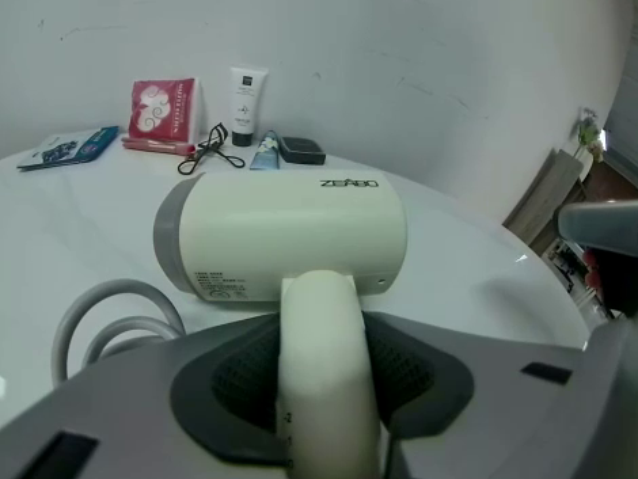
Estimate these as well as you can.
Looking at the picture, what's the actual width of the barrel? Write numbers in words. fifty-three millimetres
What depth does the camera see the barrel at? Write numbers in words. ninety-one millimetres
